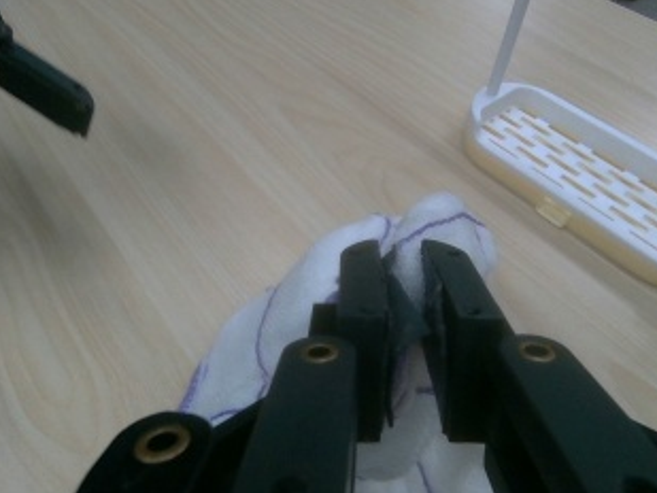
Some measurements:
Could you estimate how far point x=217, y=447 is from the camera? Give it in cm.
6.1

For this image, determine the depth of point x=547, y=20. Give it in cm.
39.9

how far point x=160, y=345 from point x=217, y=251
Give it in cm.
5.4

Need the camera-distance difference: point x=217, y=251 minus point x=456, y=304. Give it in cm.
15.9

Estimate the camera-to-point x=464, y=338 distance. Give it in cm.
7.4

